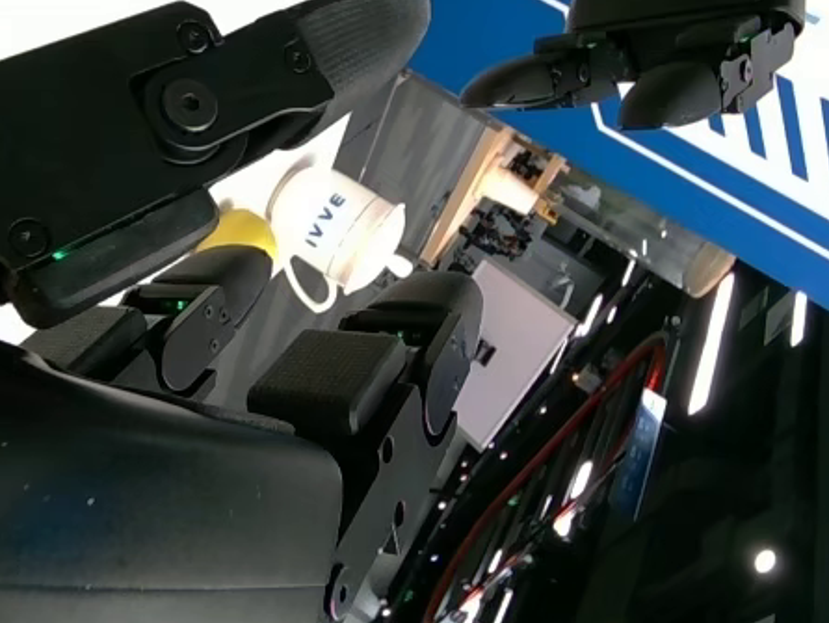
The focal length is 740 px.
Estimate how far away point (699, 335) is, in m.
4.317
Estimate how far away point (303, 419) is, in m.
0.116
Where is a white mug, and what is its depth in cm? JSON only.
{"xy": [331, 224], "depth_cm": 62.8}
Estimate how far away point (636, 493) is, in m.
3.805
